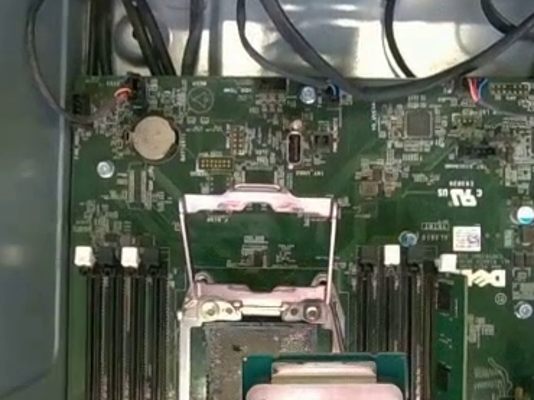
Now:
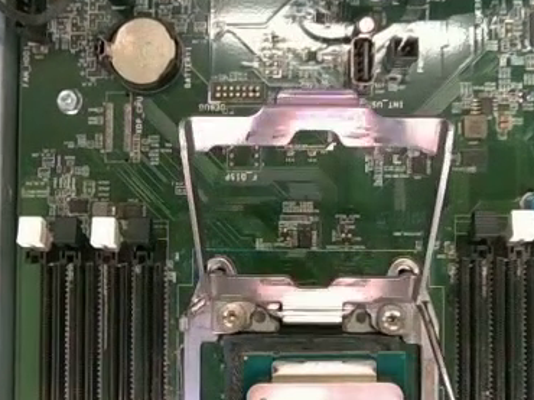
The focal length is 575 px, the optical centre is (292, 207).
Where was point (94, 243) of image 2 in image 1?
[123, 263]
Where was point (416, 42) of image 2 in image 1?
[330, 136]
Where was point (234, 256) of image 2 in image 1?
[212, 271]
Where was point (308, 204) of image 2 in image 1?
[260, 237]
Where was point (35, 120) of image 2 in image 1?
[82, 181]
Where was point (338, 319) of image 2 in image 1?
[277, 313]
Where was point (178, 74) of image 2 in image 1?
[176, 152]
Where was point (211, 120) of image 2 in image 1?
[197, 197]
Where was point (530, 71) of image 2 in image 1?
[407, 151]
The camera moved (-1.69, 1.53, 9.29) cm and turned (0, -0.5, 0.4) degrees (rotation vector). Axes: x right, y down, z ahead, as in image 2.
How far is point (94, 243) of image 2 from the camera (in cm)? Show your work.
Match in image 1: (123, 263)
Lens distortion: small
Without the rotation = (123, 263) rotated by (0, 0.5, -0.4) degrees = (129, 264)
Parallax in x = 129 - 94 = 35 px
Pixels from centre = 129 - 292 = -163 px
Depth = (focal length * move right - pixels from centre * move ahead) / parallax = (575 * (-1.69) - (-163) * 9.29) / 35 = (-971.75 - (-1514.27)) / 35 = 542.52 / 35 = 15.5 cm
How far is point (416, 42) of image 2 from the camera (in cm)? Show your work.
Match in image 1: (330, 136)
Lens distortion: small
Without the rotation = (330, 136) rotated by (0, 0.5, -0.4) degrees = (335, 136)
Parallax in y = 136 - 42 = 94 px
Pixels from centre = 136 - 207 = -71 px
Depth = (focal length * move down - pixels from centre * move ahead) / parallax = (575 * 1.53 - (-71) * 9.29) / 94 = (879.75 - (-659.59)) / 94 = 1539.34 / 94 = 16.4 cm
